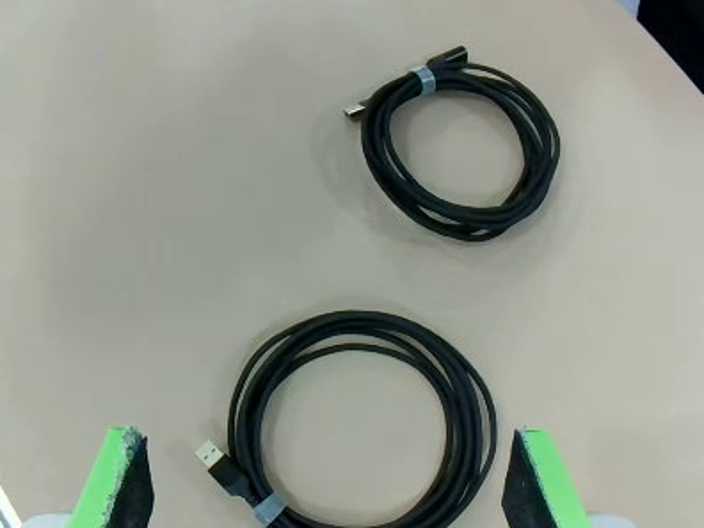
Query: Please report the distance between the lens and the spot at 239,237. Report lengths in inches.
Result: around 16.0 in
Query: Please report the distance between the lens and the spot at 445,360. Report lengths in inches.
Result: around 15.2 in
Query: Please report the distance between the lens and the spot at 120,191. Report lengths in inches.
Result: around 16.1 in
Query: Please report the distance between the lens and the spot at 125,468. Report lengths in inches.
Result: around 4.9 in
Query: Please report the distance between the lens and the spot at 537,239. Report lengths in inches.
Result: around 16.7 in
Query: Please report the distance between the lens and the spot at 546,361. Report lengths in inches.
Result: around 15.8 in
